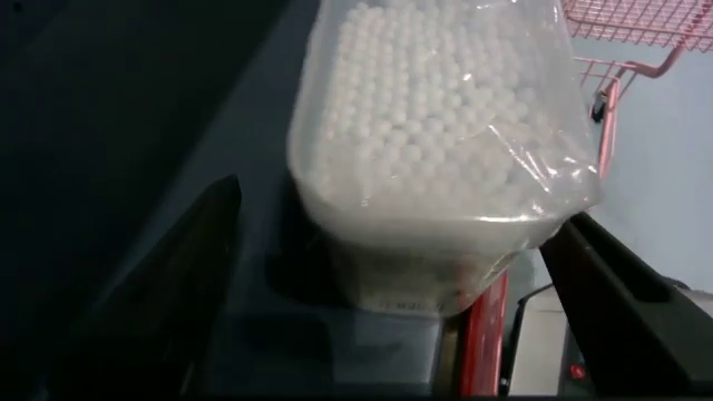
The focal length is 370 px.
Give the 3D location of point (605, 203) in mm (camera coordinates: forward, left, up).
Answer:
(1134, -786, 18)

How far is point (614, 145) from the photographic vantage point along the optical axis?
1.250 m

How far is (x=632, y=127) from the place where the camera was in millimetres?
1292

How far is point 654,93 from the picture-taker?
1.380 metres

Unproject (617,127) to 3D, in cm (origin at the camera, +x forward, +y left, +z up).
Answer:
(128.7, -93.7, 29.0)

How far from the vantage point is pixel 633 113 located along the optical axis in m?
1.328

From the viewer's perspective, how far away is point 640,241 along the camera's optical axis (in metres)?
1.080

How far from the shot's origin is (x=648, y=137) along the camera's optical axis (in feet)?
4.177

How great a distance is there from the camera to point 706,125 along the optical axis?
1.302m

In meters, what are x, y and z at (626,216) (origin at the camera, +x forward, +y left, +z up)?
(1.118, -0.840, -0.024)

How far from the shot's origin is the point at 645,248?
1065 millimetres

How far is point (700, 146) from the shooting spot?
4.123ft
